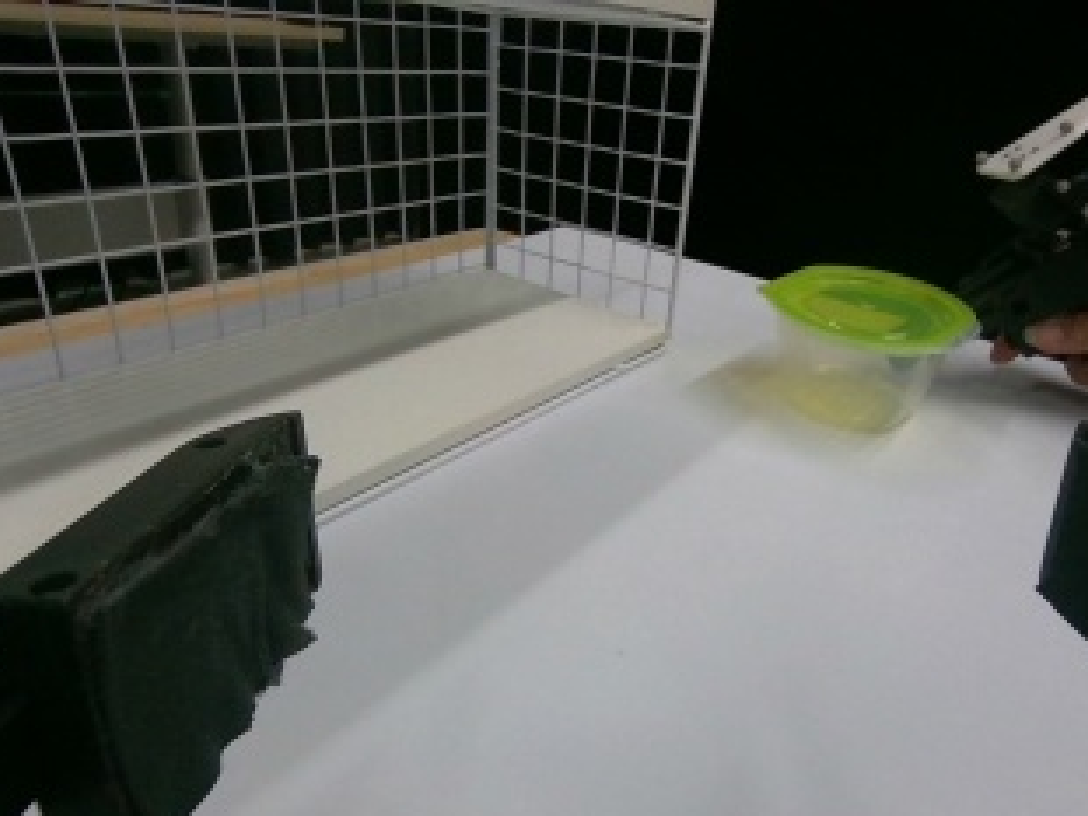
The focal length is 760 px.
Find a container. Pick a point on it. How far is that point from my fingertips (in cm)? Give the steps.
Where the fingertips would meet: at (673, 471), depth ≈ 11.4 cm
Container: at (872, 323), depth ≈ 41.3 cm
Forward = object depth - fingertip depth = 41.3 - 11.4 = 29.9 cm
Right of the fingertips ≈ 13.4 cm
Down from the fingertips ≈ -6.0 cm
Distance = sqrt(forward^2 + right^2 + down^2) = sqrt(29.9^2 + 13.4^2 + (-6.0)^2) = 33.3 cm
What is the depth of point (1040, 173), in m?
0.401
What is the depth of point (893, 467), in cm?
38.4
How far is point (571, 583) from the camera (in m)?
0.282
